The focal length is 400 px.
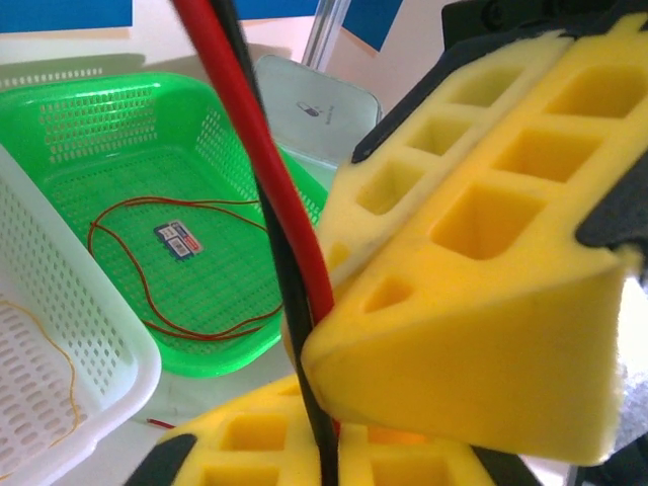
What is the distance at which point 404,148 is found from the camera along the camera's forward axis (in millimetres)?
67

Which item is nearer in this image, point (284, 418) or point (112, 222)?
point (284, 418)

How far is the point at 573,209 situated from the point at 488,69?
36 mm

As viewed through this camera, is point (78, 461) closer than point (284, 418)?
No

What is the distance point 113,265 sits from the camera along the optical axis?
1.372 ft

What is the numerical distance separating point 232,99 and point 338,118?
1.964 ft

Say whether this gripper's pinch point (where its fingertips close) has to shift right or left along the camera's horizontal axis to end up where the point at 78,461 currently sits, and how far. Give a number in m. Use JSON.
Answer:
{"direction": "left", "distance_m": 0.143}

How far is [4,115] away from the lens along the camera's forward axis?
38.8 cm

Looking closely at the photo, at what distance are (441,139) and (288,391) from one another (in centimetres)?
5.6

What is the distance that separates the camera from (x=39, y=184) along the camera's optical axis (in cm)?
45.0

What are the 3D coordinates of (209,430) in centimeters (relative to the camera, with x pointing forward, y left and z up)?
(6.6, 1.9, -3.1)

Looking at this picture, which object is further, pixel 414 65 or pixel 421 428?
pixel 414 65

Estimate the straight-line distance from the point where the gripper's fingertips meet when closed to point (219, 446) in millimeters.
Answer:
36

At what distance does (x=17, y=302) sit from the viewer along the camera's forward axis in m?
0.359

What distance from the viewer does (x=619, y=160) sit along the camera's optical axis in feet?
0.141

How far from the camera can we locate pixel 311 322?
5.2 cm

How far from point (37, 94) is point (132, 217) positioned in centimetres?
15.5

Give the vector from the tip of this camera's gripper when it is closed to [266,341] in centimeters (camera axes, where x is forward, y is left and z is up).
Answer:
(22.9, 4.8, -4.5)

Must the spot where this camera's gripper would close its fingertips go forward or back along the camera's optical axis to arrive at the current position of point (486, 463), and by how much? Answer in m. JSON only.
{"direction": "back", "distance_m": 0.037}

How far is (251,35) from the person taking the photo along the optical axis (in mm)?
675

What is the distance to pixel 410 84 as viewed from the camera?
29.33 inches

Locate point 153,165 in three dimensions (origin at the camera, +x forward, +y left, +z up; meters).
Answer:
(0.529, 0.229, 0.103)

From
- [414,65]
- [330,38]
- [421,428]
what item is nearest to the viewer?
[421,428]

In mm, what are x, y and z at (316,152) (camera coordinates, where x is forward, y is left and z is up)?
(533, 11, 120)

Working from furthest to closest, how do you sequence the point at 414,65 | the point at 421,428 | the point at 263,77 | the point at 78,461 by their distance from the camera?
the point at 414,65 > the point at 263,77 > the point at 78,461 > the point at 421,428

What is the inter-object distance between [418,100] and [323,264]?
0.137 ft

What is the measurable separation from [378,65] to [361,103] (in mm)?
156
